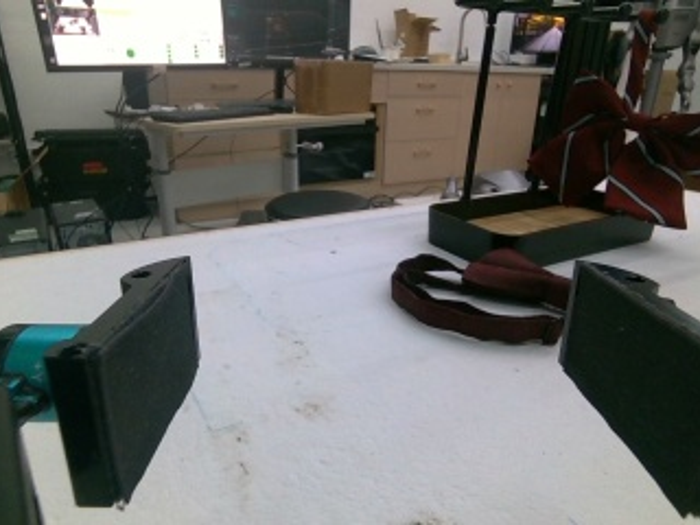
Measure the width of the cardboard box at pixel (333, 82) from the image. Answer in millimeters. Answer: 163 millimeters
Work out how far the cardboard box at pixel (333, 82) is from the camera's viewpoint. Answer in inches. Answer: 63.6 inches
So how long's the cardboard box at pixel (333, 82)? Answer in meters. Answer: 0.256 meters
